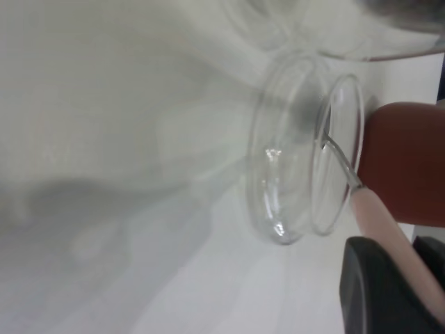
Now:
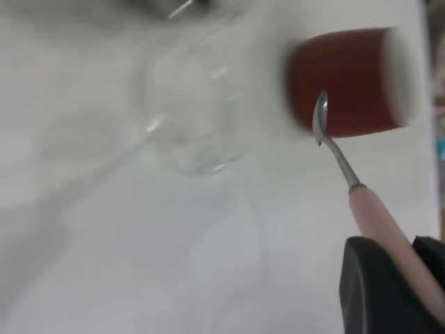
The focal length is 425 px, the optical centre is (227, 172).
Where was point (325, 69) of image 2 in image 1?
[419, 136]
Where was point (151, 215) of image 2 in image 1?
[229, 269]
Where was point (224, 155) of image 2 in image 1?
[302, 206]
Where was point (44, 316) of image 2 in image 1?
out of view
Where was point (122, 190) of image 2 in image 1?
[213, 227]
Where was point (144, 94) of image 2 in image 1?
[263, 104]
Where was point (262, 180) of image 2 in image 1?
[319, 246]
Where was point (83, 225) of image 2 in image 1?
[163, 270]
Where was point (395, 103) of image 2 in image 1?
out of view
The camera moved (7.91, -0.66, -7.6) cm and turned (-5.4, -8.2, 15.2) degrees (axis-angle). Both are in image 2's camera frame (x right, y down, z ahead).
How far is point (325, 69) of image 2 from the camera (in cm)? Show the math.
In image 1: (419, 136)
Lens distortion: small
Corrected for the turn = (419, 136) rotated by (5.4, 8.2, -15.2) degrees = (478, 28)
Parallax in x = 478 - 325 = 153 px
Pixels from centre = 478 - 227 = 251 px
Depth = (focal length * move right - pixels from centre * move ahead) / parallax = (425 * 7.91 - 251 * (-7.6)) / 153 = (3361.75 - (-1907.6)) / 153 = 5269.35 / 153 = 34.4 cm
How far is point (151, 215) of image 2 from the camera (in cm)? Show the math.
In image 1: (229, 269)
Lens distortion: small
Corrected for the turn = (229, 269) rotated by (5.4, 8.2, -15.2) degrees = (309, 217)
Parallax in x = 309 - 151 = 158 px
Pixels from centre = 309 - 227 = 82 px
Depth = (focal length * move right - pixels from centre * move ahead) / parallax = (425 * 7.91 - 82 * (-7.6)) / 158 = (3361.75 - (-623.2)) / 158 = 3984.95 / 158 = 25.2 cm
